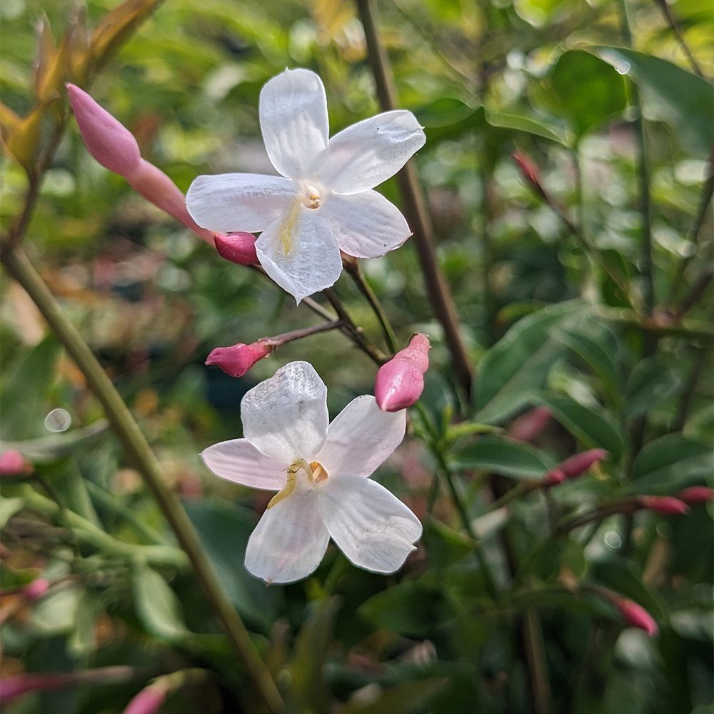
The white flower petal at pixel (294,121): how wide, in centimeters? Looks like 0.7 cm.
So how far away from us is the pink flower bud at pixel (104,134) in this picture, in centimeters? It's about 11.0 cm away.
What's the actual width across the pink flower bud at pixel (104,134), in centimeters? The pink flower bud at pixel (104,134): about 0.4 cm.
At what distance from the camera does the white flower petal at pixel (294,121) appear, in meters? About 0.105 m from the camera.
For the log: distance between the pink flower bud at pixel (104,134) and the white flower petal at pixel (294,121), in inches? Roughly 0.8 in.
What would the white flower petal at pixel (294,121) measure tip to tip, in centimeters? It comes to about 1.1 cm.
